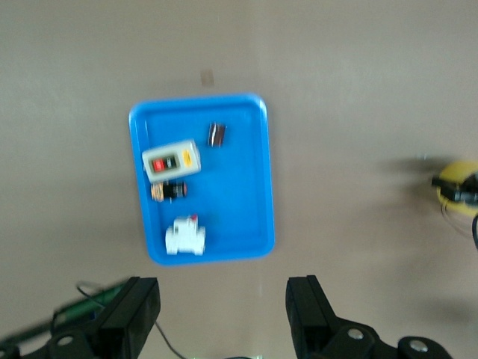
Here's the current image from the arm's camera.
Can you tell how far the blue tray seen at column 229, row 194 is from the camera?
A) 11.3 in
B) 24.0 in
B
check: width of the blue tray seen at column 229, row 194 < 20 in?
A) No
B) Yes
B
